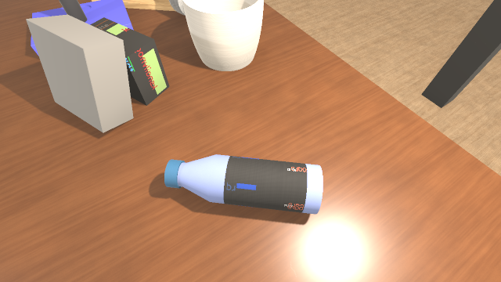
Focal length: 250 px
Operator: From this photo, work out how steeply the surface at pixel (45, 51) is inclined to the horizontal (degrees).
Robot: 72
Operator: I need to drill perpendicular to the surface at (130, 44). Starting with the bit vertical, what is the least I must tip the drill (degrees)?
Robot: 0
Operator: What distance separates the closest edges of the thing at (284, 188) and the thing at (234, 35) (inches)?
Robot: 6.8
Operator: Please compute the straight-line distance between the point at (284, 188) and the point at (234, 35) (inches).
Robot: 8.9
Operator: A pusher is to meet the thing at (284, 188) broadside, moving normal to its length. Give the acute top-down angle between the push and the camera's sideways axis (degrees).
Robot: 84
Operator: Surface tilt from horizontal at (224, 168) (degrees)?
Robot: 1
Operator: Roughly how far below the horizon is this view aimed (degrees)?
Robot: 55
